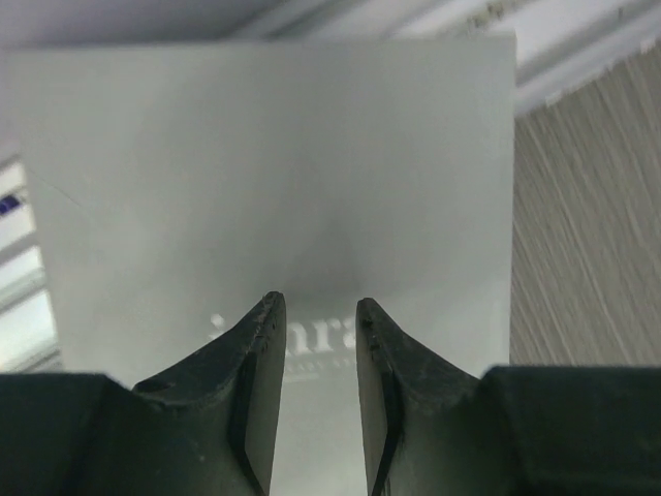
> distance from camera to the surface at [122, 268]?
Looks like 140 mm.
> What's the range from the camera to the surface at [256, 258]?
The surface at [256, 258] sits about 146 mm away.
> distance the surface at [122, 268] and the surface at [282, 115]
~70 mm
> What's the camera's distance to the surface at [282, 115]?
Around 138 mm.
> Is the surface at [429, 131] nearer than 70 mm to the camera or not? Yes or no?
No.
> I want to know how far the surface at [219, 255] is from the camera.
It's about 144 mm away.
